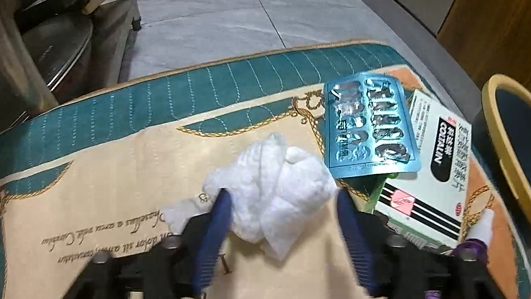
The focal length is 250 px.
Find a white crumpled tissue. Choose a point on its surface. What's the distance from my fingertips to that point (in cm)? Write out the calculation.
Where the fingertips would meet: at (281, 198), depth ≈ 13.1 cm
White crumpled tissue: at (277, 175), depth ≈ 12.0 cm
Forward = object depth − fingertip depth = 12.0 − 13.1 = -1.1 cm
Right of the fingertips ≈ -0.2 cm
Down from the fingertips ≈ -1.4 cm
Distance = √(forward² + right² + down²) = √((-1.1)² + (-0.2)² + (-1.4)²) = 1.8 cm
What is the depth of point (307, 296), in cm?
12.2
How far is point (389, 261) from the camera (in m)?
0.07
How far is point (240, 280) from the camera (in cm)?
12.4
